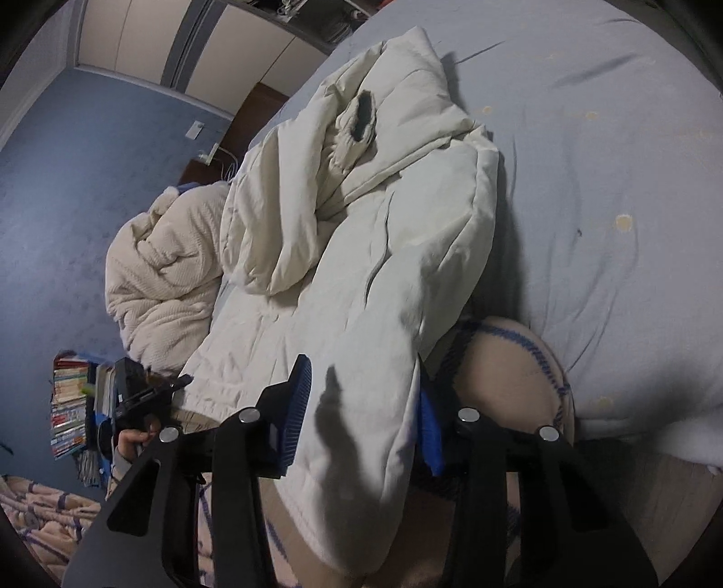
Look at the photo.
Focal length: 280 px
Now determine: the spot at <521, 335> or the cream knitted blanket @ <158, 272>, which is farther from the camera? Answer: cream knitted blanket @ <158, 272>
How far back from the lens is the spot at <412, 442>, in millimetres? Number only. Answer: 91
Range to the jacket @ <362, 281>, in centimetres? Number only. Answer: 22.7
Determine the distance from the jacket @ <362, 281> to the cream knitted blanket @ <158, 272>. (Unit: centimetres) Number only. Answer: 95.8
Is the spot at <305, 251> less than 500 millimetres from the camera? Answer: yep
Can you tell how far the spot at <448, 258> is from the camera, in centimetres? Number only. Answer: 12.7
